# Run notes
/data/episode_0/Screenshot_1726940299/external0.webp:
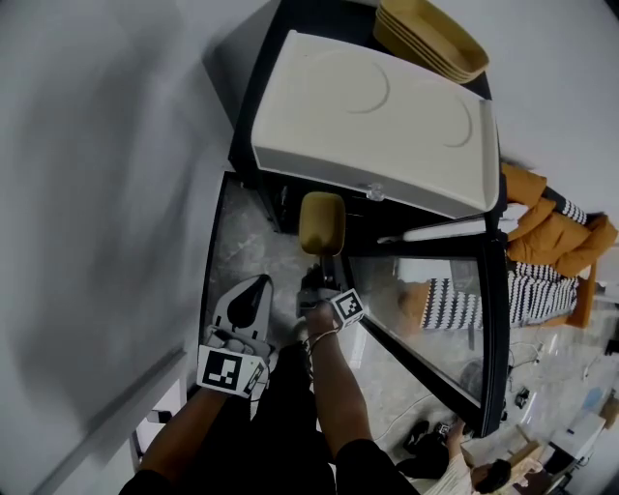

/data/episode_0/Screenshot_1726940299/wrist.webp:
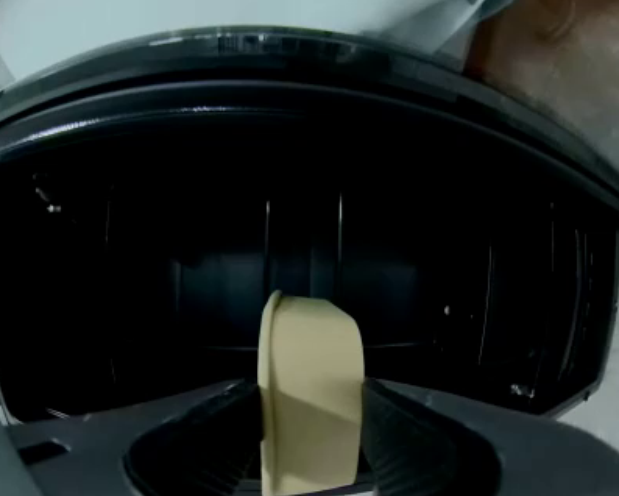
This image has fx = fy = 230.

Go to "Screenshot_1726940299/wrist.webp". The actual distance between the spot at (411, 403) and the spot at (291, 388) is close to 1.9 inches.
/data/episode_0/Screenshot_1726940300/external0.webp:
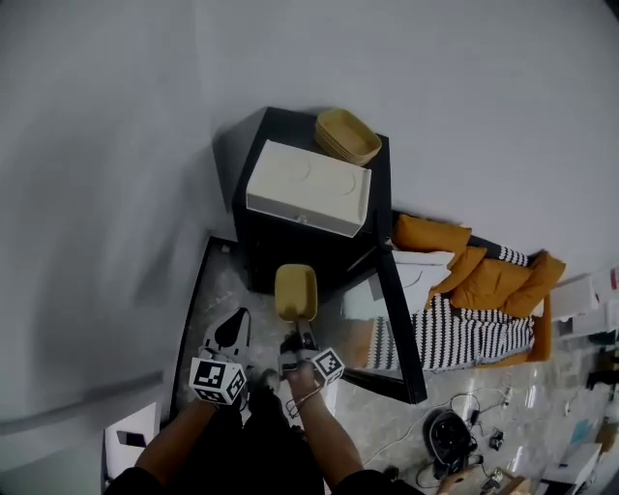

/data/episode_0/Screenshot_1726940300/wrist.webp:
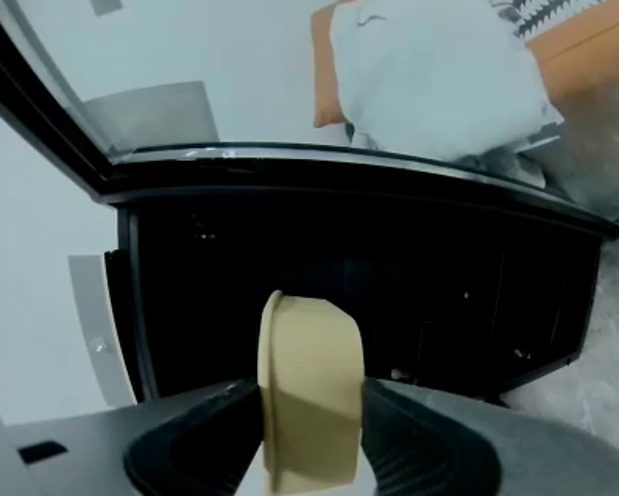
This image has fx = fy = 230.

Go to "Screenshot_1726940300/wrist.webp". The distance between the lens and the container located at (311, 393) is 3.5 inches.
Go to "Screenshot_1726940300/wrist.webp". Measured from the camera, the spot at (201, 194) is 8.9 inches away.
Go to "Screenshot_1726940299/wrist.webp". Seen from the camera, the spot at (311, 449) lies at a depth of 3.3 inches.
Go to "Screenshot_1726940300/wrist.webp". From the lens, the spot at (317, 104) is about 21.0 inches away.
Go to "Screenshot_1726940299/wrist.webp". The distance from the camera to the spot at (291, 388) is 3.5 inches.
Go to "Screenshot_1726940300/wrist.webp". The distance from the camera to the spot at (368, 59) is 12.6 inches.
